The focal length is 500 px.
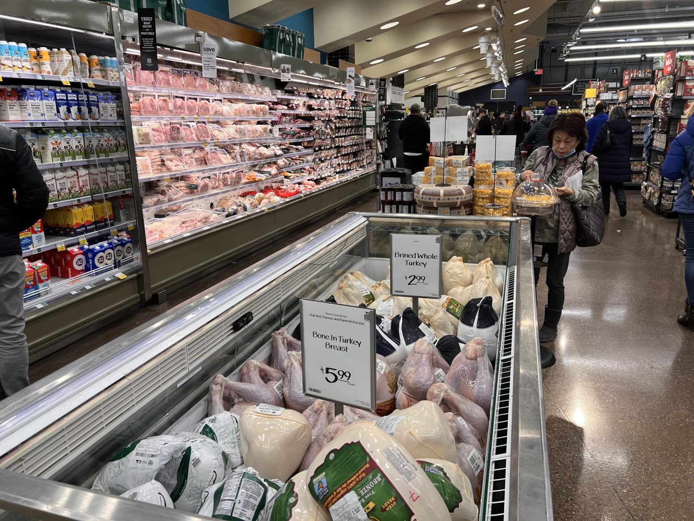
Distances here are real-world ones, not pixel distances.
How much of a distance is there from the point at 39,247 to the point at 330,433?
3.35m

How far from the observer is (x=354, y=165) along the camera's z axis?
1134 centimetres

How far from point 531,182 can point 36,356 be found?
372 centimetres

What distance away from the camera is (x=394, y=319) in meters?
2.02

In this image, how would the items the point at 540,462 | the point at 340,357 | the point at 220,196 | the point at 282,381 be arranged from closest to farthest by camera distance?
the point at 540,462
the point at 340,357
the point at 282,381
the point at 220,196

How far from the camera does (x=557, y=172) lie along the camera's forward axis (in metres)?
3.54

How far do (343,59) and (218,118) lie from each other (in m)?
6.02

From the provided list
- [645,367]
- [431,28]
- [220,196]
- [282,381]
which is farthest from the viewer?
[431,28]

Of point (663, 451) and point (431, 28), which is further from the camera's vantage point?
point (431, 28)

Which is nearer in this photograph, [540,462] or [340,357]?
[540,462]

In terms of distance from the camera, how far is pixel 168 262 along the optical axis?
493cm

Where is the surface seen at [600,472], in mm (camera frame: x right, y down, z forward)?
(1253, 1048, 2490)

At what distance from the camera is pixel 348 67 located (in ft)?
36.0

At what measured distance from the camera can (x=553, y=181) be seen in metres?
3.54

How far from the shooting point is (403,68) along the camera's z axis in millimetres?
15781

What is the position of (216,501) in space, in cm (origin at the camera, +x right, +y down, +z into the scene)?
(-27, 50, 104)

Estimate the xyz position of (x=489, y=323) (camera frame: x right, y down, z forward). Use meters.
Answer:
(0.56, 0.25, 2.00)

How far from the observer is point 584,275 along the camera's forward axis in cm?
559

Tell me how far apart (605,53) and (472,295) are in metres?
32.2

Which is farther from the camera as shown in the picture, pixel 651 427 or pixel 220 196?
pixel 220 196

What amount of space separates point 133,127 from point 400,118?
29.3 feet

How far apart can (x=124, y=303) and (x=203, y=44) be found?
9.27 ft

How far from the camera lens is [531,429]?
0.99 meters
